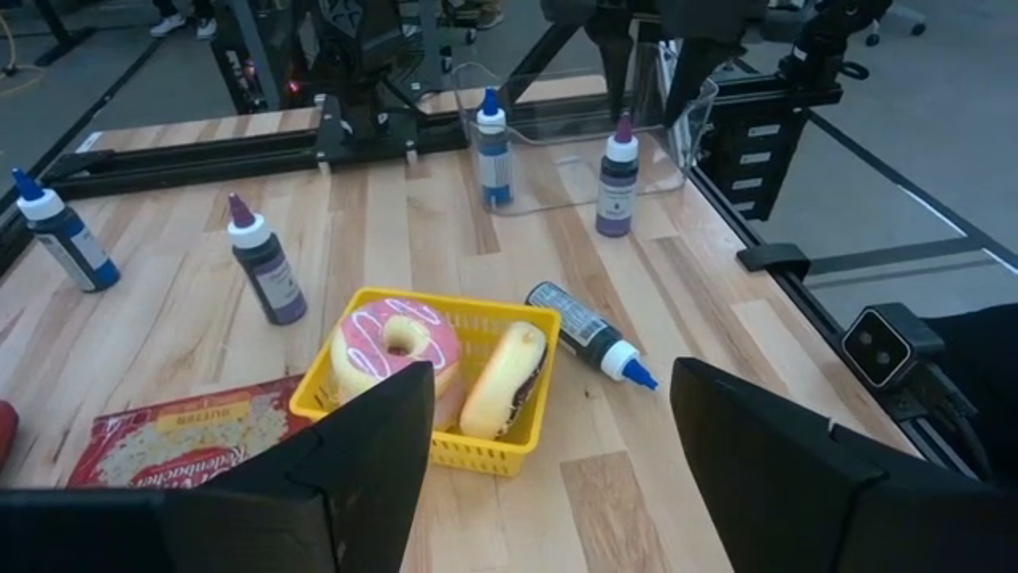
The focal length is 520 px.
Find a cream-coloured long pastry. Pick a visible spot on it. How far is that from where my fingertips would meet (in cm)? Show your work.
Where the fingertips would meet: at (560, 381), depth ≈ 11.0 cm
Cream-coloured long pastry: at (501, 379), depth ≈ 29.9 cm
Forward = object depth − fingertip depth = 29.9 − 11.0 = 18.9 cm
Right of the fingertips ≈ -1.6 cm
Down from the fingertips ≈ 3.2 cm
Straight-line distance = √(forward² + right² + down²) = √(18.9² + (-1.6)² + 3.2²) = 19.2 cm
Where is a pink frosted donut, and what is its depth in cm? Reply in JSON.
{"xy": [398, 350], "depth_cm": 34.6}
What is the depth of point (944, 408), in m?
0.329
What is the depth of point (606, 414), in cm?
36.8
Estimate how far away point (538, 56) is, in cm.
62.2
